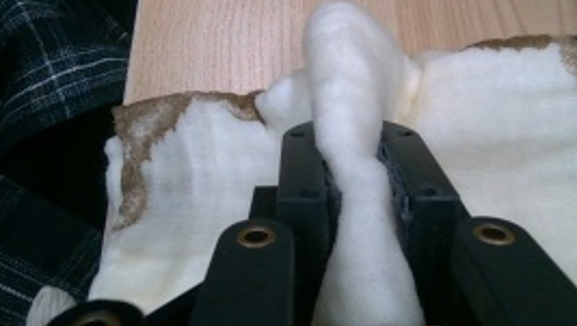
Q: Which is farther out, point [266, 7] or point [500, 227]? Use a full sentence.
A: Depth comparison of point [266, 7] and point [500, 227]: the farther is point [266, 7].
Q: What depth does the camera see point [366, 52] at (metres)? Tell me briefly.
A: The camera depth at point [366, 52] is 0.100 m.
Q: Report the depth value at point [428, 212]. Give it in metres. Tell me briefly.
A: The range from the camera to point [428, 212] is 0.070 m.
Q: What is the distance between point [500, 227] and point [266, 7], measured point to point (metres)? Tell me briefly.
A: The distance from point [500, 227] to point [266, 7] is 0.100 m.
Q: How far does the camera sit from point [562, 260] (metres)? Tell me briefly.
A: From the lens, point [562, 260] is about 0.085 m away.
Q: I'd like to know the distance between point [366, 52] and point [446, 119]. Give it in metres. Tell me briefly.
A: As the crow flies, point [366, 52] to point [446, 119] is 0.022 m.
